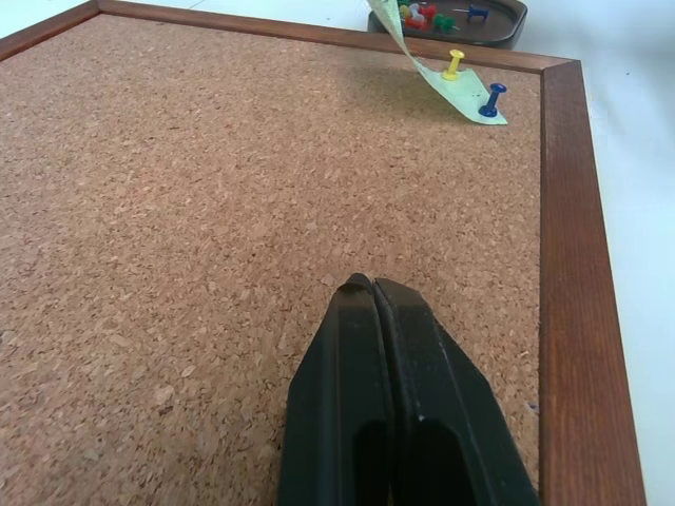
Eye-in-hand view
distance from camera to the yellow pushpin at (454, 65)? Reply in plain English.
The yellow pushpin at (454, 65) appears at a camera distance of 0.195 meters.
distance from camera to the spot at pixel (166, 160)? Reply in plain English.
The spot at pixel (166, 160) appears at a camera distance of 0.150 meters.
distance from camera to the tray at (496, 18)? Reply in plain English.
The tray at (496, 18) appears at a camera distance of 0.253 meters.
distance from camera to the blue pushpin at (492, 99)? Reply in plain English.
The blue pushpin at (492, 99) appears at a camera distance of 0.170 meters.
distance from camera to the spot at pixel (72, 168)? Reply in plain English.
The spot at pixel (72, 168) appears at a camera distance of 0.147 meters.
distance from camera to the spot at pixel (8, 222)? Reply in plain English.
The spot at pixel (8, 222) appears at a camera distance of 0.127 meters.
